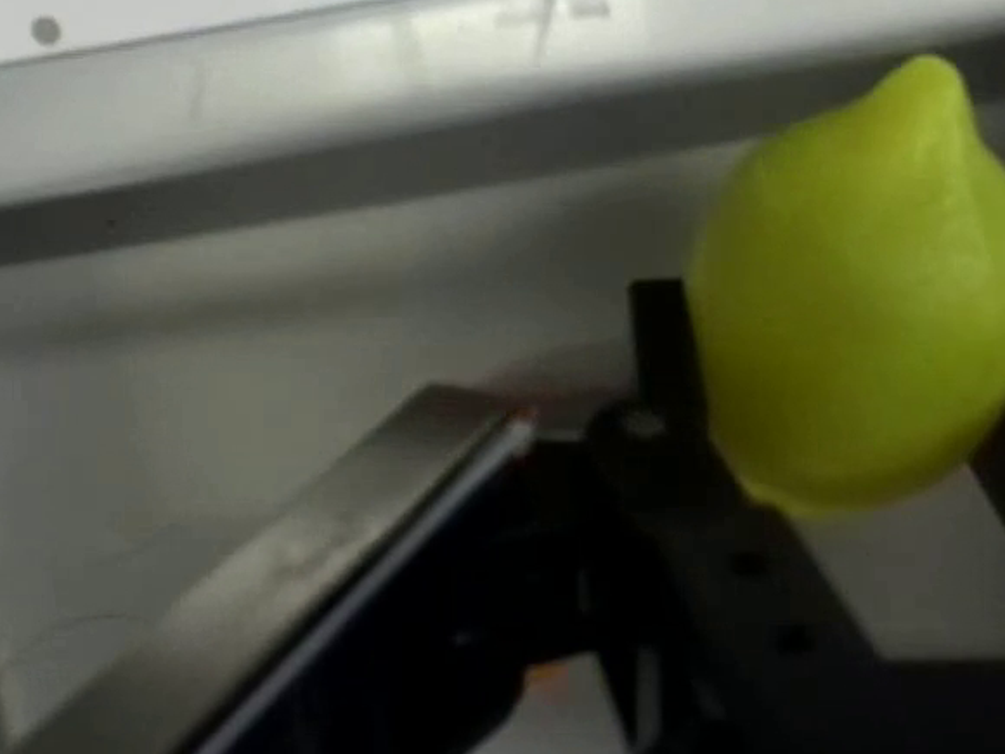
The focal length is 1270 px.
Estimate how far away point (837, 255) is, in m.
0.14
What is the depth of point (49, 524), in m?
0.21
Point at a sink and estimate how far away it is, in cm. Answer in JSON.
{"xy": [484, 56], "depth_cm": 14.4}
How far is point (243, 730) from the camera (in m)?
0.08
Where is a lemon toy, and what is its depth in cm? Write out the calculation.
Pixel: (875, 243)
Edges: (770, 137), (954, 467)
Apparent size = √((954 - 770)² + (467 - 137)²) = 378 px
True size ≈ 4.3 cm
Distance = focal length · true size / apparent size = 1270 · 4.3 / 378 = 14.4 cm
